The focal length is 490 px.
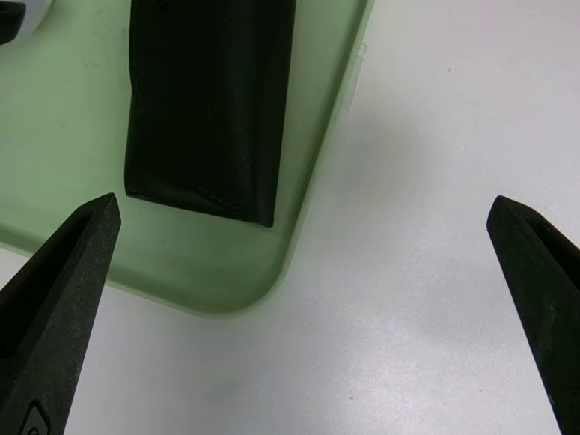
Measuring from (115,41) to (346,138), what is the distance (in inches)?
4.71

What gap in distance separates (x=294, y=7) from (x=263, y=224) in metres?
0.092

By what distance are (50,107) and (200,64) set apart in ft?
0.306

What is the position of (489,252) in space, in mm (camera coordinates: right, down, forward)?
(90, 16, 225)

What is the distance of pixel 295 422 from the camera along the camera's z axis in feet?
0.761

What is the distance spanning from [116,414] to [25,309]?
18.1cm

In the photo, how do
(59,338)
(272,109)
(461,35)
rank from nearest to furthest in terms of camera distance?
(59,338)
(272,109)
(461,35)

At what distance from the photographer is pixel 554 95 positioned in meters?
0.222

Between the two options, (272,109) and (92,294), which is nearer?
(92,294)

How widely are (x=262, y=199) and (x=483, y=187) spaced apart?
102 mm

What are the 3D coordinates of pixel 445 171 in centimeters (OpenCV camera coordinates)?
(7.0, -2.0, 22.5)

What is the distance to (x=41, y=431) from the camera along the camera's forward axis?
0.073m

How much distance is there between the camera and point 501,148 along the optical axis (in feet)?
0.733

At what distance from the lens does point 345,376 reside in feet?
0.754

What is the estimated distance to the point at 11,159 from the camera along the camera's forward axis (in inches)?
9.23

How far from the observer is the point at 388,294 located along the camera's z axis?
8.97 inches

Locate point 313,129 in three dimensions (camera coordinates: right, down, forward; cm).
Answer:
(1.0, -4.1, 22.6)

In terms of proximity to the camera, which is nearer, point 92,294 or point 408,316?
point 92,294

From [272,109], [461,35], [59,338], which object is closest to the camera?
[59,338]

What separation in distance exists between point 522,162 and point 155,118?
0.162 meters

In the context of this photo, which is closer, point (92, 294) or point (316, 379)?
point (92, 294)

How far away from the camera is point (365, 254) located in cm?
22.8

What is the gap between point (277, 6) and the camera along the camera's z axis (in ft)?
0.636
